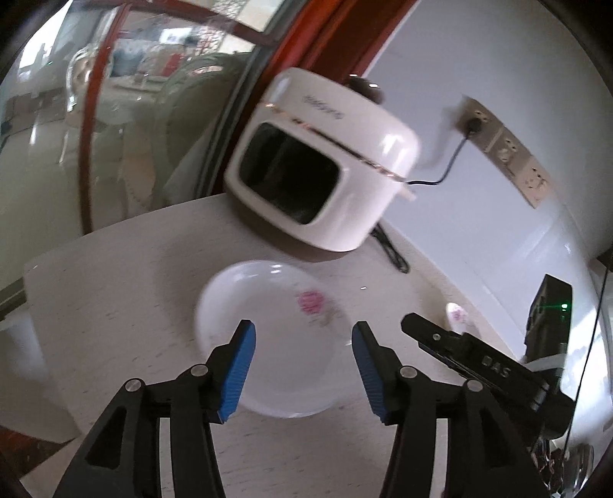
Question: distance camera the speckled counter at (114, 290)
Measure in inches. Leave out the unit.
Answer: 6.0

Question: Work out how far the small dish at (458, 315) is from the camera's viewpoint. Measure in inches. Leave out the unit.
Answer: 16.5

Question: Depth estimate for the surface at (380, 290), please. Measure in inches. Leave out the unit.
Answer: 14.0

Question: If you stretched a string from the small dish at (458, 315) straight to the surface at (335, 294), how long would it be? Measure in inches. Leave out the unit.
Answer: 12.9

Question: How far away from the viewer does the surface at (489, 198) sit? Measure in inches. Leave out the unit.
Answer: 14.1

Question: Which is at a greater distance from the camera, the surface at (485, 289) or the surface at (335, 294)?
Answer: surface at (485, 289)

